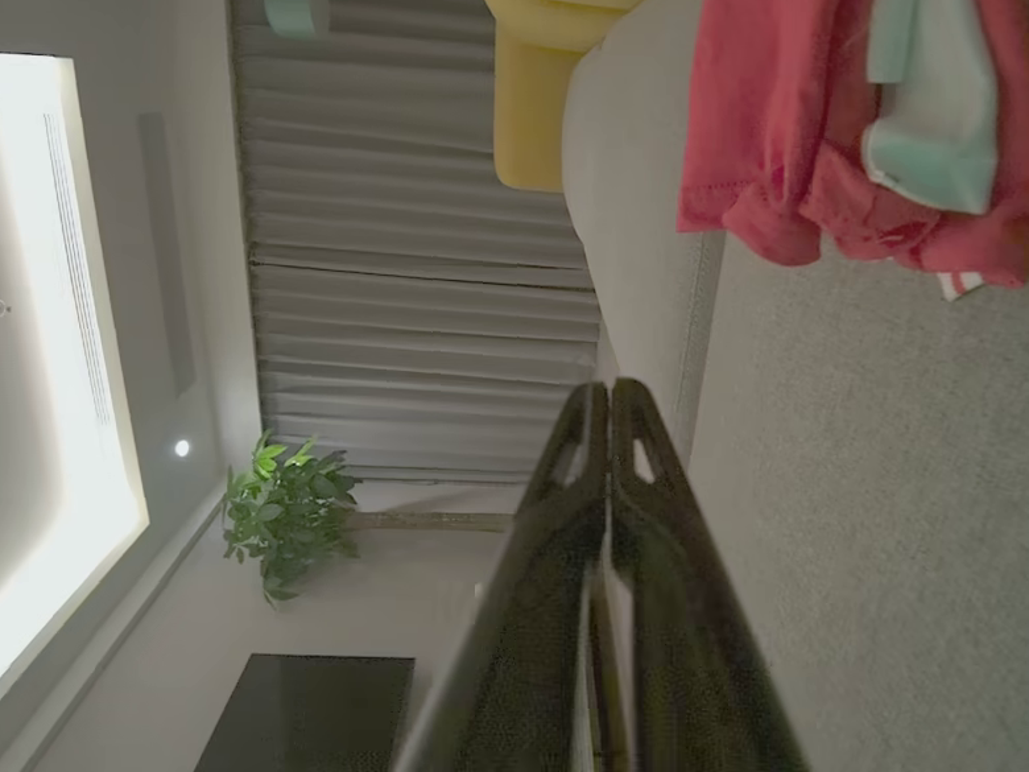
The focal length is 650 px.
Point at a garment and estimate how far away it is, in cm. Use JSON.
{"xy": [780, 186], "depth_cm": 17.1}
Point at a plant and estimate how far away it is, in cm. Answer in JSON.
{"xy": [288, 492], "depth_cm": 327.2}
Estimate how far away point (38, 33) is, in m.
2.40
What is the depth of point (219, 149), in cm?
346.4
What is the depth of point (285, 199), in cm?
358.6
